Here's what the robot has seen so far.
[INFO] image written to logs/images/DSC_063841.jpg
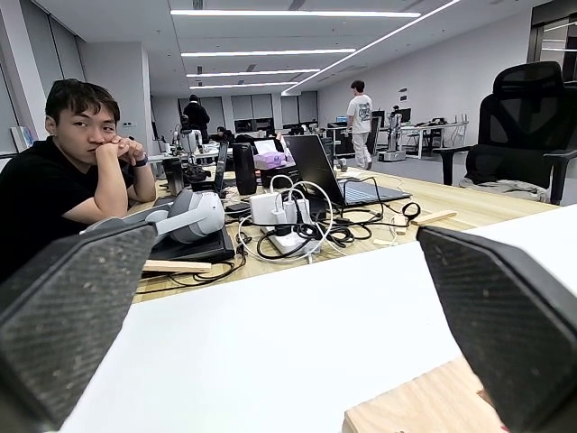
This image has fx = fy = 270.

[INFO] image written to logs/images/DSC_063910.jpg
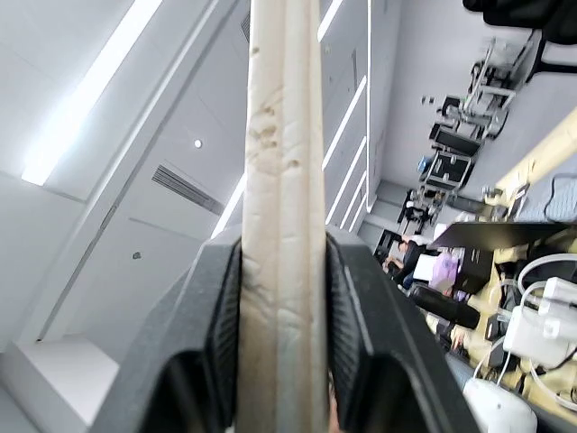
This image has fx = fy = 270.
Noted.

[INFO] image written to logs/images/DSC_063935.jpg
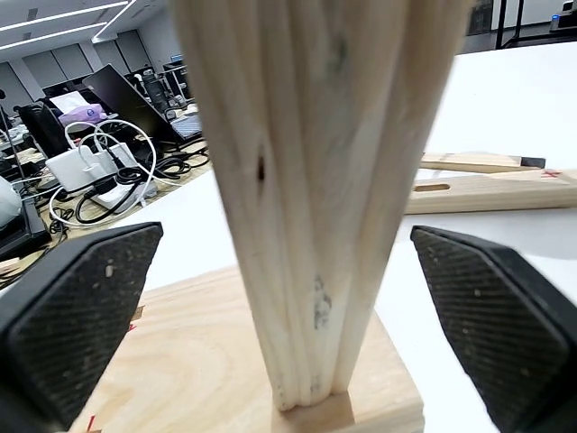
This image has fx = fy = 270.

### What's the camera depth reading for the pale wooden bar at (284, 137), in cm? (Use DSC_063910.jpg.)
8.3cm

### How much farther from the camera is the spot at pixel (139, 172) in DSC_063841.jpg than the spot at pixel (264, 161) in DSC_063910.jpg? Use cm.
93.7cm

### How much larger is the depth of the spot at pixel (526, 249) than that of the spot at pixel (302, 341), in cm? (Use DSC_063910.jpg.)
69.6cm

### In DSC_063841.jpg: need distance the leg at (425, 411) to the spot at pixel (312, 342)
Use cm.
13.8cm

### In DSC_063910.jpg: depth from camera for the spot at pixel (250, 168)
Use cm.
8.2cm

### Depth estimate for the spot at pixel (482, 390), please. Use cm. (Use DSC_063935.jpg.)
6.4cm

